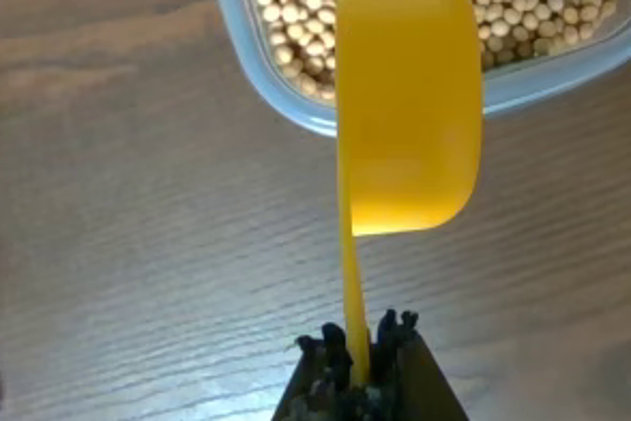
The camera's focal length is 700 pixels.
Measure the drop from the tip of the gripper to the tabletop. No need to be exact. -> Approximately 9 inches
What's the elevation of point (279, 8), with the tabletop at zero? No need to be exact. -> Approximately 2 inches
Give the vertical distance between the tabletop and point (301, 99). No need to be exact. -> Approximately 3 inches
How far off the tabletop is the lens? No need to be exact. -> Approximately 12 inches
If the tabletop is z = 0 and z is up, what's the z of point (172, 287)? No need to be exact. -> Approximately 0 inches
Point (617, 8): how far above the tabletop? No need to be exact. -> Approximately 2 inches
